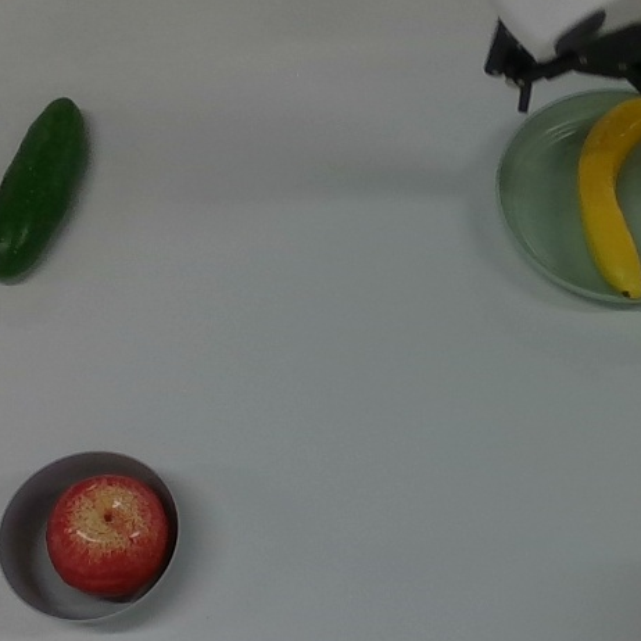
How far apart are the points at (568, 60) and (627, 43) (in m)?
0.06
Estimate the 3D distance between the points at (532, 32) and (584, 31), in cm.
3.3
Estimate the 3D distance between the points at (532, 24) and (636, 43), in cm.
9.3
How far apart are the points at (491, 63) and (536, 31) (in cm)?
15.4
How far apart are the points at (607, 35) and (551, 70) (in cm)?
8.3
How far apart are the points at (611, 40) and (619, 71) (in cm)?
6.0
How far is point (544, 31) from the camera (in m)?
0.67
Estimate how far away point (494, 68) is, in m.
0.82
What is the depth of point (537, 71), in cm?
82.1
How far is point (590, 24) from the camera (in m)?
0.68
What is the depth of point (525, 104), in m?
0.86
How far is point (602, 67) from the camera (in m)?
0.80
